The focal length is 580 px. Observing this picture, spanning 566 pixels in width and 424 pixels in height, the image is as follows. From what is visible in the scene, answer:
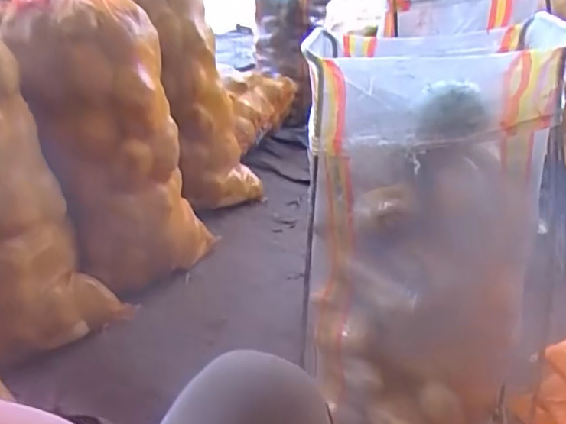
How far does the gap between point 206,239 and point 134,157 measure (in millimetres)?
368

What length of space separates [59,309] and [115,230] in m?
0.203

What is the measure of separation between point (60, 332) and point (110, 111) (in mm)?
459

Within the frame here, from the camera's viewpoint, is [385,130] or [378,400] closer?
[385,130]

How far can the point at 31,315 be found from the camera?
3.552 feet

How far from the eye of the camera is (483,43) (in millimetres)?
814

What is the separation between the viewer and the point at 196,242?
4.897 feet

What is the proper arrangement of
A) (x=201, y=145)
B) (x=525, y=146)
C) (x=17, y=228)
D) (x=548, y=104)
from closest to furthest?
(x=548, y=104) < (x=525, y=146) < (x=17, y=228) < (x=201, y=145)

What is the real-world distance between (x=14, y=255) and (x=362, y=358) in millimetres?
667

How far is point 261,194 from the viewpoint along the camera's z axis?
1.853m

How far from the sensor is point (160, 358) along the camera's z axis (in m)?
1.250

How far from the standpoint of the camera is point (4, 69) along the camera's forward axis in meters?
1.027

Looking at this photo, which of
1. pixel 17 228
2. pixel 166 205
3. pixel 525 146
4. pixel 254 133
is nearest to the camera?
pixel 525 146

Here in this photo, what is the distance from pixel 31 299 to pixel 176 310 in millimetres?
341

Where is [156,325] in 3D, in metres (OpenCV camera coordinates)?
(-0.281, 0.253, 1.296)

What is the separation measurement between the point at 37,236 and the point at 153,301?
33.4 centimetres

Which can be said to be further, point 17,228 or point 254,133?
point 254,133

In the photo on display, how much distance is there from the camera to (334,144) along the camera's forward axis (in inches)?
24.93

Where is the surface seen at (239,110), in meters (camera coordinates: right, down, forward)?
(-0.150, -0.354, 2.022)

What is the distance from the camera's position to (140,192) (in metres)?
1.260

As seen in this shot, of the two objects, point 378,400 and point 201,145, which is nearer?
point 378,400

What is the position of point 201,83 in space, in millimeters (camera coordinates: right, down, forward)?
(-240, -380, 1716)

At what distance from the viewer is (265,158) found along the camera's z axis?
2239mm
